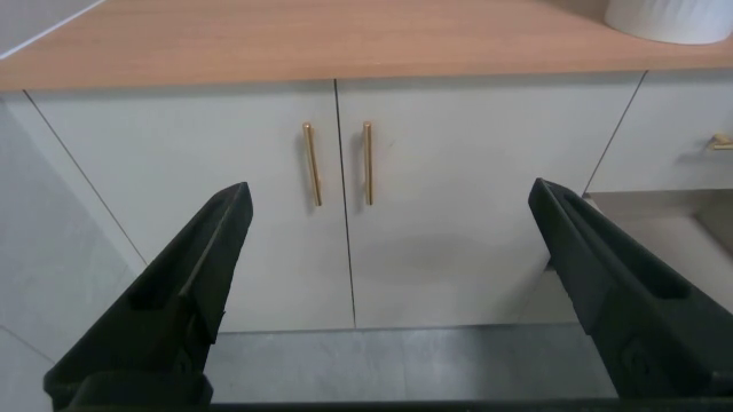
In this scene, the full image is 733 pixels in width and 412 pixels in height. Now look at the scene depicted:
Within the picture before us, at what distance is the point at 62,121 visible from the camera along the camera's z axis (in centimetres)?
49.0

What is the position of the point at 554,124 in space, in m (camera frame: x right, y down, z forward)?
(0.274, -0.124, 0.535)

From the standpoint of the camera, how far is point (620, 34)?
0.527 m

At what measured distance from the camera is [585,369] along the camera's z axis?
3.232 feet

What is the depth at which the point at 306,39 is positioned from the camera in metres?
0.516

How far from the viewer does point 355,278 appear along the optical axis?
790 mm

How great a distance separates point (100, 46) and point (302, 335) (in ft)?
2.701

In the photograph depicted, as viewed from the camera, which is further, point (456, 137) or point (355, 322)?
point (355, 322)

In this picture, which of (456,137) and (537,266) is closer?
(456,137)

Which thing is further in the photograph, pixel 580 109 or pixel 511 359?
pixel 511 359

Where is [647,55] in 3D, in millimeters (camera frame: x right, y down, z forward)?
(360, -197, 470)

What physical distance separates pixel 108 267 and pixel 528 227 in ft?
2.527

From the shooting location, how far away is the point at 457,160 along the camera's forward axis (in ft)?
1.888

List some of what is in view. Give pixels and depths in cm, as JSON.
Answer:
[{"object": "cabinet doors", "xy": [343, 229], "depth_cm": 67.6}]

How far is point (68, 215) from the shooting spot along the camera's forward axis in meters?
0.572

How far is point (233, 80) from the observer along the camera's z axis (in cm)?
45.2

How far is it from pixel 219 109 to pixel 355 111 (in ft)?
0.588

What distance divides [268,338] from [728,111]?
108.0 centimetres
